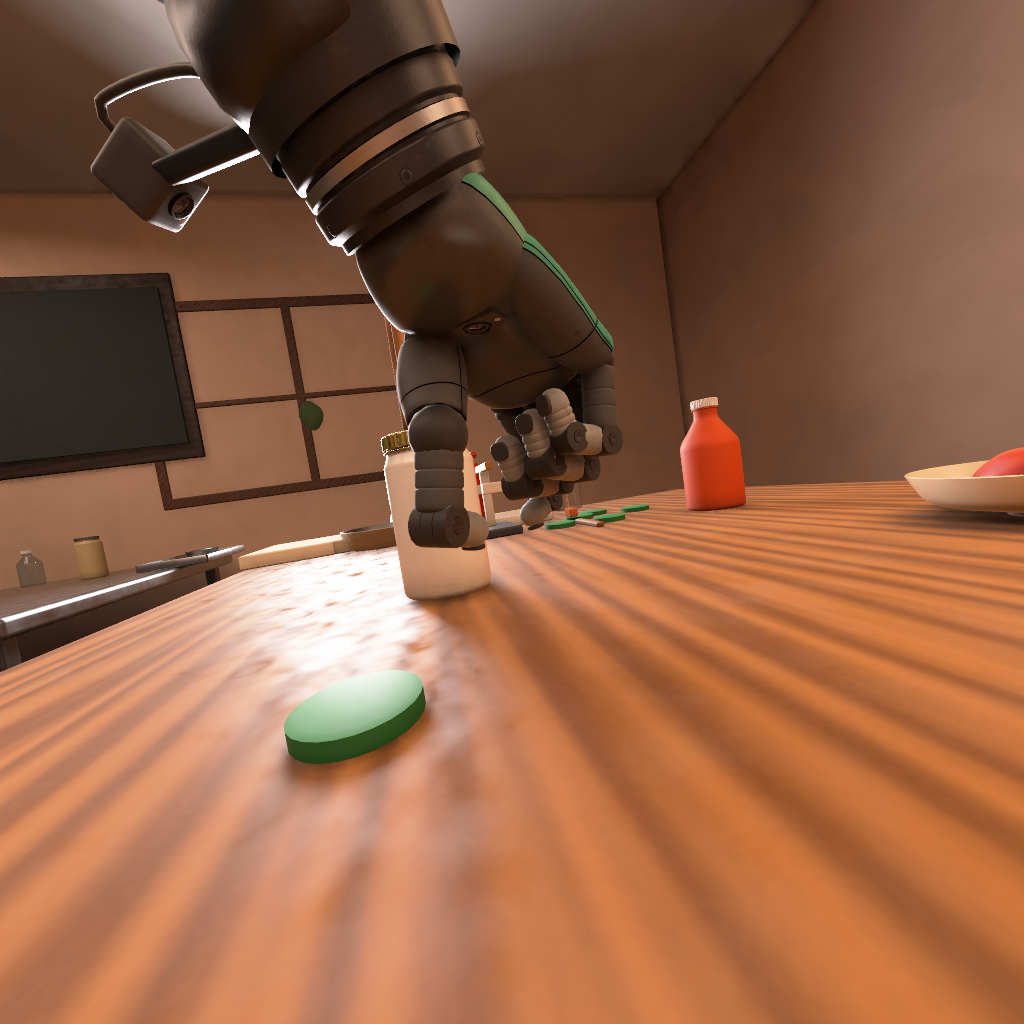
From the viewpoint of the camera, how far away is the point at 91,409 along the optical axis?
2580 millimetres

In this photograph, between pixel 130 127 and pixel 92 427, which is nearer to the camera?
pixel 130 127

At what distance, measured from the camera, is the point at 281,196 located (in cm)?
282.0

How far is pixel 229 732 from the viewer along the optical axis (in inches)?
8.75

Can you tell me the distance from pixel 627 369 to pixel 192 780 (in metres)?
3.684

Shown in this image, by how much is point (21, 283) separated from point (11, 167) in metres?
0.604

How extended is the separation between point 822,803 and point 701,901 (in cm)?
5.3

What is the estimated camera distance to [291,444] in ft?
9.452

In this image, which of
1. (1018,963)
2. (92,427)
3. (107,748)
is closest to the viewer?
(1018,963)

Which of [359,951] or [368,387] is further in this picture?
[368,387]

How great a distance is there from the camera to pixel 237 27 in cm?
9.2

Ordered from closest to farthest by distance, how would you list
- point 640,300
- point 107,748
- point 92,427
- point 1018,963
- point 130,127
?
point 1018,963 → point 130,127 → point 107,748 → point 92,427 → point 640,300

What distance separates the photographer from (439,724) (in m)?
0.199

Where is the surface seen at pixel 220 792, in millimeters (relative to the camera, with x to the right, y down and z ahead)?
(-122, 118, 173)

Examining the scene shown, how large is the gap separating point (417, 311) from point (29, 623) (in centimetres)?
188.6

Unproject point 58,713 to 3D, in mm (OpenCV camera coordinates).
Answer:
(-313, 139, 284)

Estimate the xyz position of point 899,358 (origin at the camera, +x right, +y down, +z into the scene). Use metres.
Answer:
(1.875, -0.743, 1.994)

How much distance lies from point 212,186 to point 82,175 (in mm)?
660

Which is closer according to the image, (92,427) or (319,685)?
(319,685)

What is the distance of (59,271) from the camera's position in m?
2.555

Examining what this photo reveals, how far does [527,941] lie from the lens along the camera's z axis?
0.099m

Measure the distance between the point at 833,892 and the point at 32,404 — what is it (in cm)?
392.2

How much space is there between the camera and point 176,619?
542 mm
